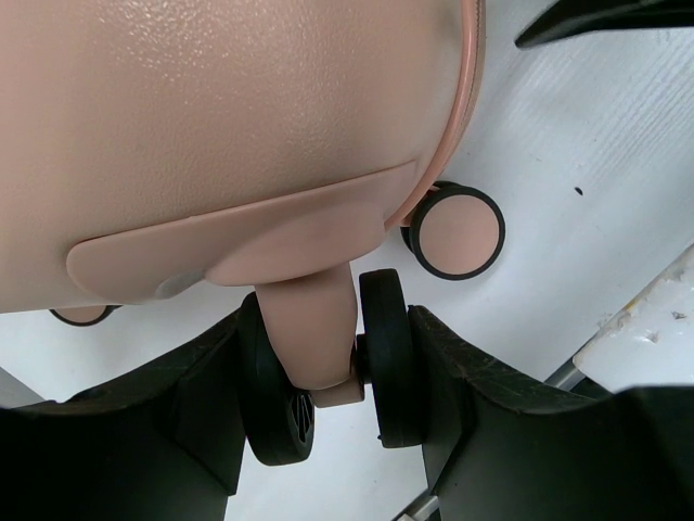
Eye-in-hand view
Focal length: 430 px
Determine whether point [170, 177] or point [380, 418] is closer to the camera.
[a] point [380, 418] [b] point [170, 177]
[b] point [170, 177]

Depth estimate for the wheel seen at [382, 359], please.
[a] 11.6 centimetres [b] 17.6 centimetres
[a] 11.6 centimetres

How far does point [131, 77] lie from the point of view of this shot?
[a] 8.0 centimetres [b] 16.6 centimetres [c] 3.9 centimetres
[a] 8.0 centimetres

